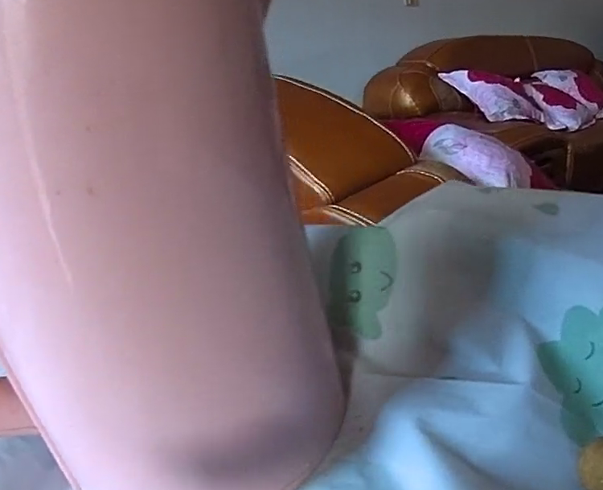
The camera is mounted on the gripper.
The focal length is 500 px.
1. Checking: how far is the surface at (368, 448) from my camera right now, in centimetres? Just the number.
18.4
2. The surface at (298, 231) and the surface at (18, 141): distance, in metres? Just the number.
0.106
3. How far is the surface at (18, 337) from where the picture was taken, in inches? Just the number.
5.6
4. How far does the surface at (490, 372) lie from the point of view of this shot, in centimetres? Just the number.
19.1
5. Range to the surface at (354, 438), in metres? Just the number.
0.193
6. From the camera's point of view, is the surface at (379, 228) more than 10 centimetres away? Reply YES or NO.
YES
